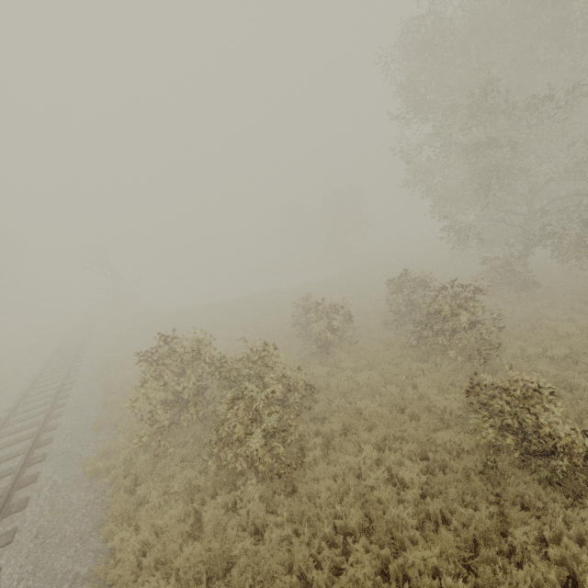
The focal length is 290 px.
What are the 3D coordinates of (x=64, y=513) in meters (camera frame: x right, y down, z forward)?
(-5.42, 5.18, 6.95)

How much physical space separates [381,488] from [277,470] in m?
2.29

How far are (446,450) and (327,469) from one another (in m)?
2.86

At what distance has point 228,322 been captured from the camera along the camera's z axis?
22.5 m

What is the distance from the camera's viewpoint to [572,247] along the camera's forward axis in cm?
1406

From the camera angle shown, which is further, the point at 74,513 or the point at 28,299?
the point at 28,299

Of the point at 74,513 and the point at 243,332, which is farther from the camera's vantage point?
the point at 243,332

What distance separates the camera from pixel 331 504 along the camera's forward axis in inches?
240

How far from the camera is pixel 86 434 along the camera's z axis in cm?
1021

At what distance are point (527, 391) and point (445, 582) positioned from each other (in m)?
3.80

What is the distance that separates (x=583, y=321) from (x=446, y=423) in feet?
25.6

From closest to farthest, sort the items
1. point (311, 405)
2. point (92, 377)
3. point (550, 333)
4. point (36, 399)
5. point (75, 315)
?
point (311, 405), point (550, 333), point (36, 399), point (92, 377), point (75, 315)

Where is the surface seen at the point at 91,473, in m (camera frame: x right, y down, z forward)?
(-5.59, 4.95, 8.11)

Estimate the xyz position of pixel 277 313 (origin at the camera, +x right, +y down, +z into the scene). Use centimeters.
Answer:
(-117, 144, 2147)

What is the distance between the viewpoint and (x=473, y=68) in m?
15.4

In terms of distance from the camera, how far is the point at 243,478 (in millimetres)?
7109

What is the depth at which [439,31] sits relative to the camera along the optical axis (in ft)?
51.8

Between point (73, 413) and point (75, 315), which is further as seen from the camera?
point (75, 315)

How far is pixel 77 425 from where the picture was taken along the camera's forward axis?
10891mm

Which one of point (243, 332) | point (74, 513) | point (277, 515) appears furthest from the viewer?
point (243, 332)

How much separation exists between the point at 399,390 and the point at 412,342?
321cm
